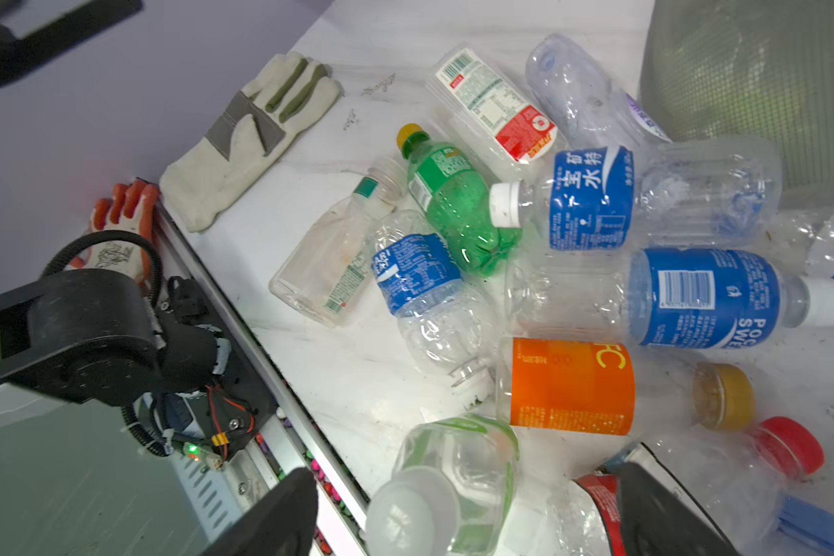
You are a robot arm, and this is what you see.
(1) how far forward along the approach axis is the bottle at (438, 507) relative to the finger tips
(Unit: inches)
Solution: 0.7 inches.
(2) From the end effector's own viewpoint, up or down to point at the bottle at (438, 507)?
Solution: Down.
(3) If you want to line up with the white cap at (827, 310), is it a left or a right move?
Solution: Right.
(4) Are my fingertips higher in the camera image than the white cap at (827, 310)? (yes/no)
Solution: No.
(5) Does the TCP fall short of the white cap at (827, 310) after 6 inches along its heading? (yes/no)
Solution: No.
